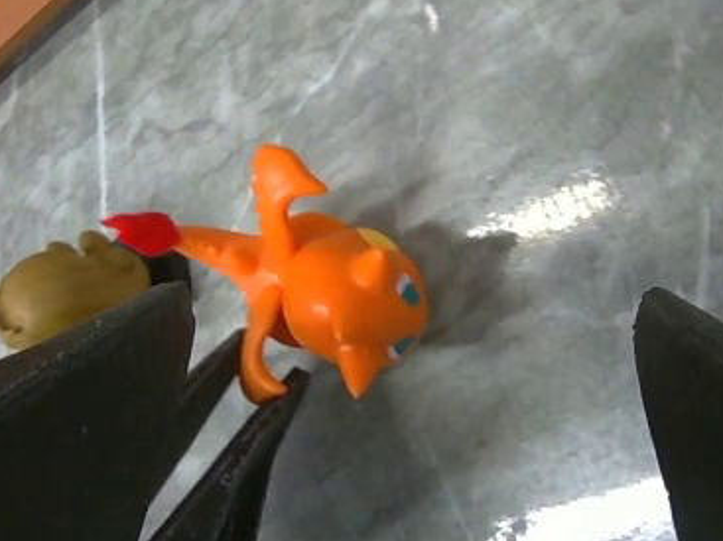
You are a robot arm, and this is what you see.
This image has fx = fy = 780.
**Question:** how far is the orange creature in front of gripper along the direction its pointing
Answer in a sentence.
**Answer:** It's 3.2 cm.

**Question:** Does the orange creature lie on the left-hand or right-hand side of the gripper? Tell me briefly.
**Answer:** Left, judging by the image.

